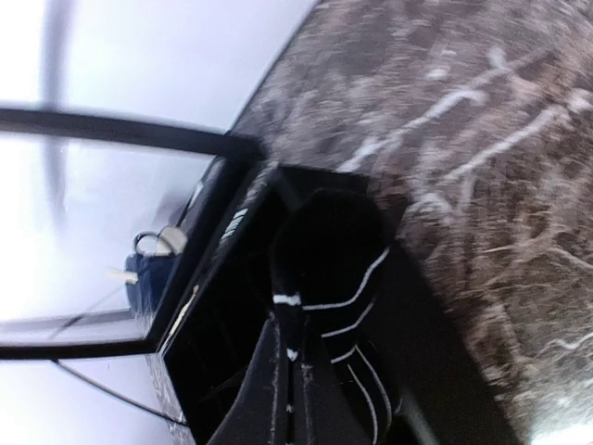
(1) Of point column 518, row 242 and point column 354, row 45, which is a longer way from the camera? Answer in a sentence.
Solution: Between point column 518, row 242 and point column 354, row 45, the more distant from the lens is point column 354, row 45.
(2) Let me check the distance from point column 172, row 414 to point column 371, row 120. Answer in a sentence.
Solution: The Euclidean distance from point column 172, row 414 to point column 371, row 120 measures 791 mm.
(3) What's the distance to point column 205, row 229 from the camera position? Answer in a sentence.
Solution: Judging by eye, point column 205, row 229 is 235 mm from the camera.
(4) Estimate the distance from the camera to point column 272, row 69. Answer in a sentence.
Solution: In camera coordinates, point column 272, row 69 has a depth of 311 mm.
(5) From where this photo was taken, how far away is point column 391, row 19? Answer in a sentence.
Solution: From the viewpoint of this photo, point column 391, row 19 is 197 mm away.
